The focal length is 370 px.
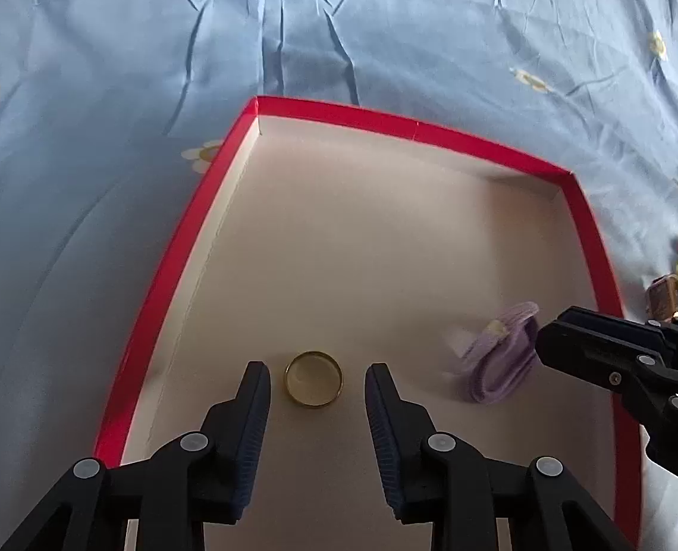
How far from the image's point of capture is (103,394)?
0.374ft

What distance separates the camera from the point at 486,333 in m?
0.141

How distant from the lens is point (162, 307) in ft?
0.415

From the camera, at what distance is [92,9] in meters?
0.230

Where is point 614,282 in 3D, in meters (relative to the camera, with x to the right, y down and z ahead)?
(0.146, 0.003, 0.155)

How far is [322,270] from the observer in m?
0.167

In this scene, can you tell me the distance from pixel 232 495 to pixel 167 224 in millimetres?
136

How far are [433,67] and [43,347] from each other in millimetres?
337

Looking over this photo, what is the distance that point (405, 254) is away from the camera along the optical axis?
0.178m

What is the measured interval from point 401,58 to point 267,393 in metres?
0.293

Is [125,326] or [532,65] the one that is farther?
[532,65]

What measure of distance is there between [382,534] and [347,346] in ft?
0.254

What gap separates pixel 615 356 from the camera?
0.338 feet

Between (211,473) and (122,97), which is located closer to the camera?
(211,473)

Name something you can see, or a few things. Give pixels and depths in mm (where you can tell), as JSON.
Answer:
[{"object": "shallow red-edged cardboard box", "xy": [157, 300], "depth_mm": 124}, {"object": "thin round gold metal ring", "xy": [314, 378]}]

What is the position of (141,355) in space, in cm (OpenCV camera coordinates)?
(-6.9, 2.8, 11.4)

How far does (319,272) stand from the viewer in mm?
166
